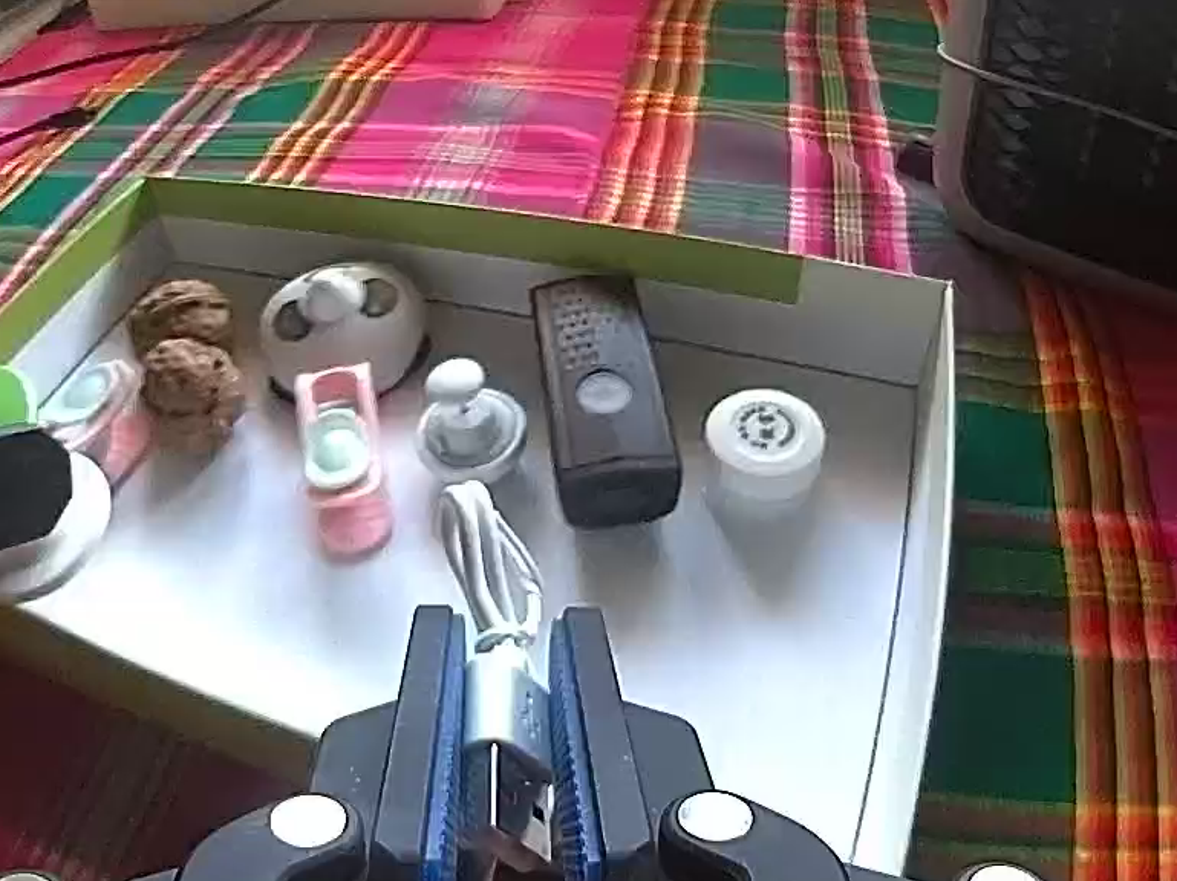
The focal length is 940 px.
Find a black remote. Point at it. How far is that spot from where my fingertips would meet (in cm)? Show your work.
Where the fingertips would meet: at (503, 657), depth ≈ 12.9 cm
Black remote: at (617, 459), depth ≈ 19.6 cm
Forward = object depth - fingertip depth = 19.6 - 12.9 = 6.7 cm
Right of the fingertips ≈ 2.4 cm
Down from the fingertips ≈ -2.4 cm
Distance = sqrt(forward^2 + right^2 + down^2) = sqrt(6.7^2 + 2.4^2 + (-2.4)^2) = 7.5 cm
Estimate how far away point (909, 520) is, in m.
0.20
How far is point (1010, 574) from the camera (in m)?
0.19
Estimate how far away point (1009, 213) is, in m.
0.25
